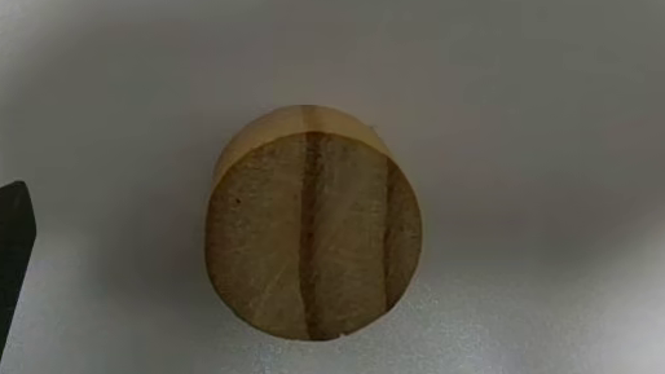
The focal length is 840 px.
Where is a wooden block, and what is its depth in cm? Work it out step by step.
Position in the image: (316, 215)
Edges: (207, 223), (421, 223)
Size in the image = 421 - 207 = 214 px
Physical size ≈ 3.1 cm
Distance from the camera = focal length × physical size / size in the image = 840 × 3.1 / 214 = 12.2 cm
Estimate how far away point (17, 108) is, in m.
0.14
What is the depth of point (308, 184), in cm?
11.8
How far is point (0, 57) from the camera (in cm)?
13.2
